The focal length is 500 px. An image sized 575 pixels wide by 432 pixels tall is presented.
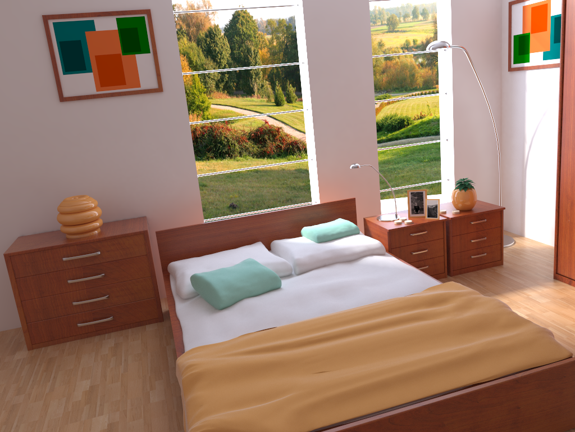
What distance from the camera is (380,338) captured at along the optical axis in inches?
80.6

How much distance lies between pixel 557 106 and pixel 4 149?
3.76 meters

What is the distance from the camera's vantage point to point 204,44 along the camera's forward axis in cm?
533

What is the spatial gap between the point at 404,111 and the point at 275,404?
472cm

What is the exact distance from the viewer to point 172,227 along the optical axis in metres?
3.54

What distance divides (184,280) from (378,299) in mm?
1096

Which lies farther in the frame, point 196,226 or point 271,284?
point 196,226

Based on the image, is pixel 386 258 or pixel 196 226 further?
pixel 196 226

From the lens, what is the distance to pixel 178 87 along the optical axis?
3353 millimetres

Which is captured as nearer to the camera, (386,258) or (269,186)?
(386,258)

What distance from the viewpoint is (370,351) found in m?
1.98

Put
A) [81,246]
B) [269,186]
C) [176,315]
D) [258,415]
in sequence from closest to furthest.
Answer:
[258,415], [176,315], [81,246], [269,186]

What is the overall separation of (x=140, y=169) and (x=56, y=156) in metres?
0.52

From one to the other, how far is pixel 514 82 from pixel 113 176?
3.12 metres

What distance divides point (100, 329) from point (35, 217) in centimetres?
86

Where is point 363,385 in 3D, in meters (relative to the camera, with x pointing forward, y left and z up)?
(1.76, -0.27, -0.60)

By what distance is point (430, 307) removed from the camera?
2.29 m

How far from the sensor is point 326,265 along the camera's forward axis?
3023 mm

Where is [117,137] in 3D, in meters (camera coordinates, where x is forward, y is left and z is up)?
(3.31, 1.13, 0.52)

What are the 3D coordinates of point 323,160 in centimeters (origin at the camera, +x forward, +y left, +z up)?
(376, -27, 42)

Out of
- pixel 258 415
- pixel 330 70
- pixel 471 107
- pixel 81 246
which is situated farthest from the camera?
pixel 471 107

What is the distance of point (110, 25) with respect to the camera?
124 inches

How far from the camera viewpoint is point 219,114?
5525 mm
